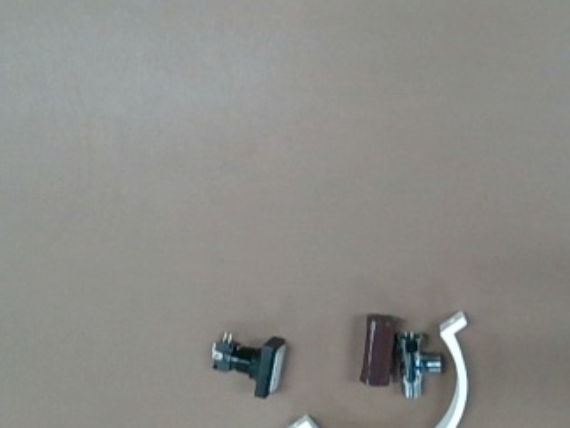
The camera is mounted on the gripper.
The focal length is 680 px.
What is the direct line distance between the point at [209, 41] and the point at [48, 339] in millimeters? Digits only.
323
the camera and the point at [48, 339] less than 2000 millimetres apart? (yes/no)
Yes.
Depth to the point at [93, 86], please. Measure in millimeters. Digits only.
640
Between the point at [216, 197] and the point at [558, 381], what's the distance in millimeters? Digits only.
363
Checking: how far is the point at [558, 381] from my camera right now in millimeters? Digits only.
613
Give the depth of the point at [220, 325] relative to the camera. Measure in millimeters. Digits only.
648
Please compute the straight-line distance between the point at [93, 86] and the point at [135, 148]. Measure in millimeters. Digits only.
67
